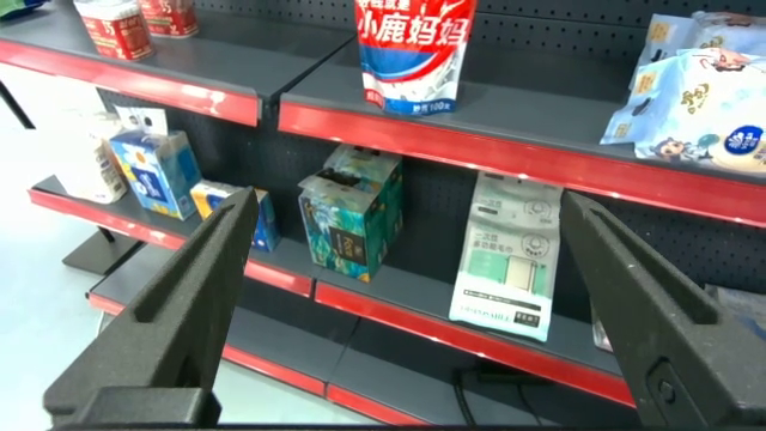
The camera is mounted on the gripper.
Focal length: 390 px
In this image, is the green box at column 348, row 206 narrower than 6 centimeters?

no

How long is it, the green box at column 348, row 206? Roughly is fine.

21 centimeters

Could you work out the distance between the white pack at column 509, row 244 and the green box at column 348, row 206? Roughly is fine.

30 centimeters

